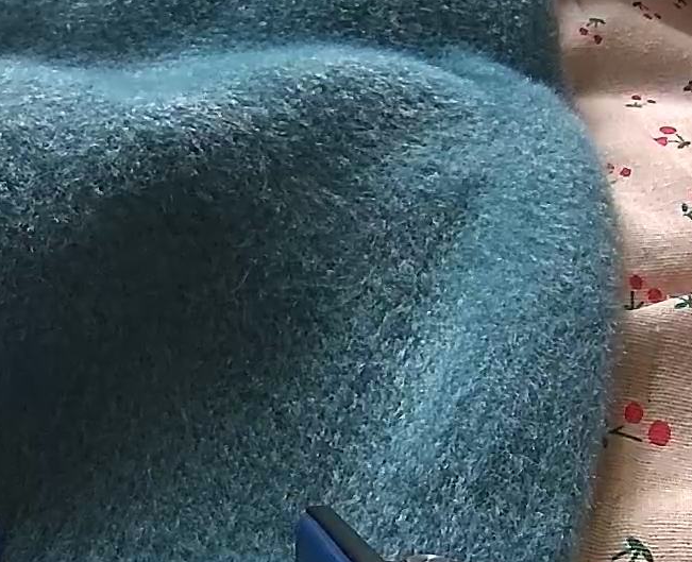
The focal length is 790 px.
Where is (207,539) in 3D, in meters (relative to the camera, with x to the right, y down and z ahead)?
(-0.027, 0.052, 0.154)

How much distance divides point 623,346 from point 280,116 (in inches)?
4.02

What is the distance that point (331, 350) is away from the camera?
7.12 inches

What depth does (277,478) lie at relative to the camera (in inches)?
6.43

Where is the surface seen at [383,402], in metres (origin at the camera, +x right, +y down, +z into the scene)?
(0.008, 0.026, 0.173)

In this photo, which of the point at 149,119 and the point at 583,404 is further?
the point at 149,119

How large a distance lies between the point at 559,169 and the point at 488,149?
0.069ft

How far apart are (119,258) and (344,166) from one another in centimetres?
6.6

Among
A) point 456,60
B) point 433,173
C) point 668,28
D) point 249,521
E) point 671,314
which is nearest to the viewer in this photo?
point 249,521

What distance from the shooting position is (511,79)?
0.781 feet

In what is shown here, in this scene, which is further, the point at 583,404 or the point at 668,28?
the point at 668,28

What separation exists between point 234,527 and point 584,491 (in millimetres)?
71

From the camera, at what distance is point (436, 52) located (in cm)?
25.4

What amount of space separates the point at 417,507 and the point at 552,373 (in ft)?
0.129

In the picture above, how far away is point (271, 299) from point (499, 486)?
68mm

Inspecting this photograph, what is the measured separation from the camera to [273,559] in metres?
0.153

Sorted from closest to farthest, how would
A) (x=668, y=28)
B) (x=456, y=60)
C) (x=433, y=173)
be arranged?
(x=433, y=173) < (x=456, y=60) < (x=668, y=28)

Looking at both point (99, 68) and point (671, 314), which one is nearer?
point (671, 314)

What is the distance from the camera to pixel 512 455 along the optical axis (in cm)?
15.1

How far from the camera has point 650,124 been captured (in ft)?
0.835

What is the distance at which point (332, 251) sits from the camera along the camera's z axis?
0.633 feet

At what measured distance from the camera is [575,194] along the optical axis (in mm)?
195

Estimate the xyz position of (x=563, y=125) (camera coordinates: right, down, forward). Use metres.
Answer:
(0.063, -0.044, 0.219)
